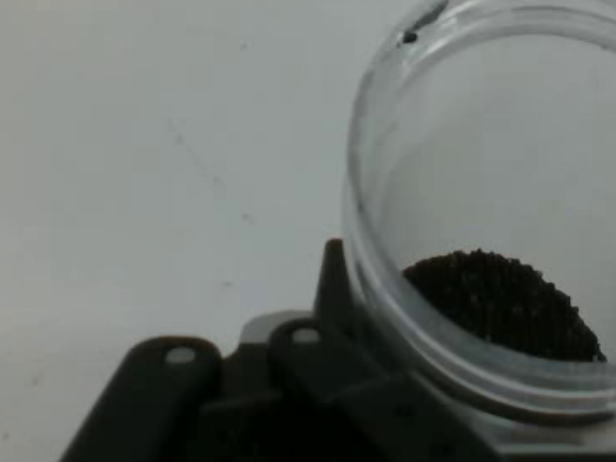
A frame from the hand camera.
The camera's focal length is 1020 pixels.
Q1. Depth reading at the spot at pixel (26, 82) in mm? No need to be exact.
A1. 458 millimeters.

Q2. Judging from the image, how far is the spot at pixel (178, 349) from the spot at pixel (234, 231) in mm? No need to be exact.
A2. 270 millimeters.

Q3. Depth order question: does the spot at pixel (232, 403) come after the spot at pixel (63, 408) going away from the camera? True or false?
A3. False.

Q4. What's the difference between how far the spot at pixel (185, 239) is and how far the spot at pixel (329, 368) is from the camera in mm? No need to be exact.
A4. 277 millimeters.

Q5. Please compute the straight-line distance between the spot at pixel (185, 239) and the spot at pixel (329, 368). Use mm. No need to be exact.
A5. 282 millimeters.

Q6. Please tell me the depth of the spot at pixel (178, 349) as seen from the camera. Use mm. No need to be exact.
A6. 144 millimeters.

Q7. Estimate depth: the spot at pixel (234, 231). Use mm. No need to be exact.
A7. 413 millimeters.

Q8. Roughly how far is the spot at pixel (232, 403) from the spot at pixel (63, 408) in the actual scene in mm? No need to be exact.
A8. 259 millimeters.

